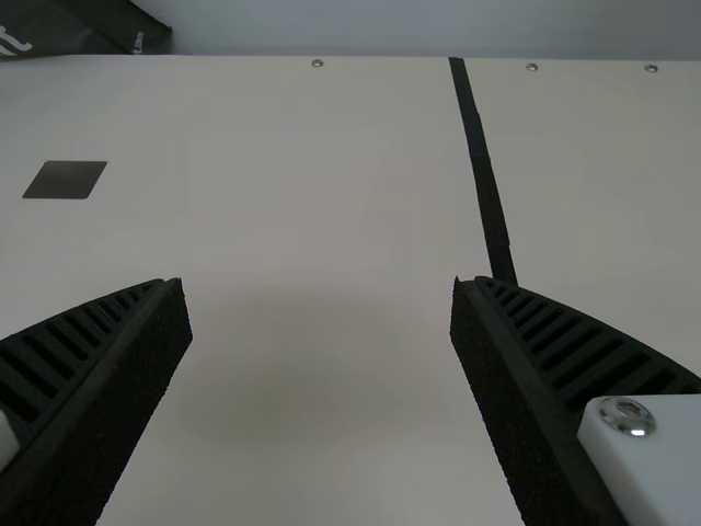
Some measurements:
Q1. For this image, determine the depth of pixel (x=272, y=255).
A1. The depth is 32.8 cm.

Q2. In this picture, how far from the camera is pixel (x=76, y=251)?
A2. I'd say 32.0 cm.

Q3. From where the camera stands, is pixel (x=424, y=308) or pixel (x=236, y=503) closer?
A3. Closer: pixel (x=236, y=503)

